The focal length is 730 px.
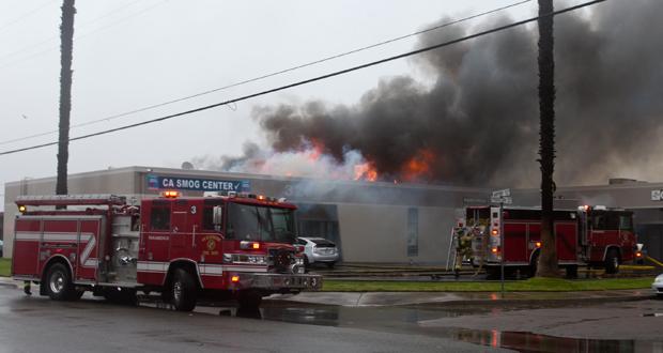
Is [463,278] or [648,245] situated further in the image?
[648,245]

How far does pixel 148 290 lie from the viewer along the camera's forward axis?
1520 cm

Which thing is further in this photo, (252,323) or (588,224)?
(588,224)

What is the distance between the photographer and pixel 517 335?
37.2ft

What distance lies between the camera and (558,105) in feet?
108

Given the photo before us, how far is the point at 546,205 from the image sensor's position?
64.8 ft

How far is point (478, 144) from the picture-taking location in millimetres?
36250

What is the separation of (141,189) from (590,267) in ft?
59.9

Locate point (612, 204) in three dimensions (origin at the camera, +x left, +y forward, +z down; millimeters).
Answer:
(-14558, 37969, 1470)

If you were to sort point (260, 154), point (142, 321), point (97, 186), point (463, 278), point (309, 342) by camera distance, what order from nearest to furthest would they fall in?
1. point (309, 342)
2. point (142, 321)
3. point (463, 278)
4. point (97, 186)
5. point (260, 154)

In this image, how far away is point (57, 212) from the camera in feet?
55.0

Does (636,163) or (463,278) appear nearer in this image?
(463,278)

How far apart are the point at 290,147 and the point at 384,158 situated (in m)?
5.40

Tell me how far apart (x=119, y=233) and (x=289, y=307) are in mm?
3997

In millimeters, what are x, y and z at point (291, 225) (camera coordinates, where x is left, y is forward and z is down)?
(816, 14906, 991)

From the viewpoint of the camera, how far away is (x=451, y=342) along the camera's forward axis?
10109 millimetres

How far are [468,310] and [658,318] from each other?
11.5 feet

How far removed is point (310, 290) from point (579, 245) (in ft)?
45.5

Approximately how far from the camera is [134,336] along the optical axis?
1018 cm

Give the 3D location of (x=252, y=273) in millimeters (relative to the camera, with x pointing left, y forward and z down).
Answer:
(1478, 13766, 1820)

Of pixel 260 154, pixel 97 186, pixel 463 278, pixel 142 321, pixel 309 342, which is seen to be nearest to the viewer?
pixel 309 342

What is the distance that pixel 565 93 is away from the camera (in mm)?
32219

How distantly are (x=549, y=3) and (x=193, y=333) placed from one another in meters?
13.5
